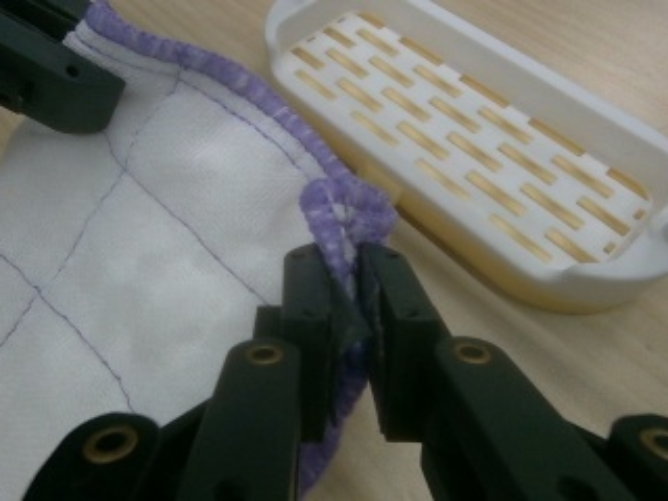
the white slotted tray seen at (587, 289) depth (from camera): 5 inches.
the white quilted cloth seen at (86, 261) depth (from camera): 5 inches.
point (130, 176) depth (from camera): 4 inches.
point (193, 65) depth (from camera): 4 inches.
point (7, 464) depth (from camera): 4 inches.
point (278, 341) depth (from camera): 3 inches.
